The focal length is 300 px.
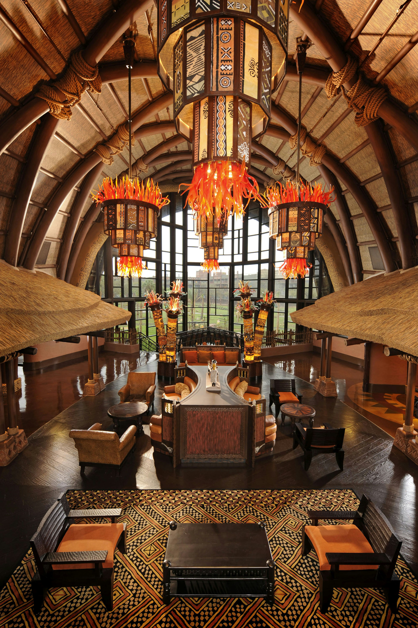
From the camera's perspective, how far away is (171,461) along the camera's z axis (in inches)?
216

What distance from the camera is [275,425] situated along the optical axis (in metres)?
5.77

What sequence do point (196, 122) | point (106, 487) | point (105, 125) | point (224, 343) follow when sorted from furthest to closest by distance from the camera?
point (224, 343) > point (105, 125) > point (106, 487) > point (196, 122)

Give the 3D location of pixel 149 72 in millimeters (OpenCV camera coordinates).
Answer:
(-1071, -4353, 5320)

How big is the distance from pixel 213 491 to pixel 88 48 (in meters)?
6.87

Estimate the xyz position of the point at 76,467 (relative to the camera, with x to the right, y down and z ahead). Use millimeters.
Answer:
(-2353, 2715, 5230)

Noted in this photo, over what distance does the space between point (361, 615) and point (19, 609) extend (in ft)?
10.9

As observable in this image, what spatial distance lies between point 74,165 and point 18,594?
27.9 feet

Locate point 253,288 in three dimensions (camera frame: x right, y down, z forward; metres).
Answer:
(2.67, -1.56, 17.92)

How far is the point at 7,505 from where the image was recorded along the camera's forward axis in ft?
13.9

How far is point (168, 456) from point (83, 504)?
1721 millimetres

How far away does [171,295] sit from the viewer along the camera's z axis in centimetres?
1042

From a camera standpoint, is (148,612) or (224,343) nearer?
(148,612)

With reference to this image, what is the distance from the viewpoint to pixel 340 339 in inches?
532

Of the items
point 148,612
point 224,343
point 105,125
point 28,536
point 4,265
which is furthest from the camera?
point 224,343

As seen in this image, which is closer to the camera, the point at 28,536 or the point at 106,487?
the point at 28,536

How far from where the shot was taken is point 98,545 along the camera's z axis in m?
3.10

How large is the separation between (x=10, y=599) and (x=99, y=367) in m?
8.99

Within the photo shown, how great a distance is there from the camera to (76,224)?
31.7 ft

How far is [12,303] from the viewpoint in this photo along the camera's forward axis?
413cm

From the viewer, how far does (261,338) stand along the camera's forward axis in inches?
417

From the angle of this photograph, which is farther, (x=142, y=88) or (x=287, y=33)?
(x=142, y=88)

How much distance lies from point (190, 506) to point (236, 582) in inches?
52.9
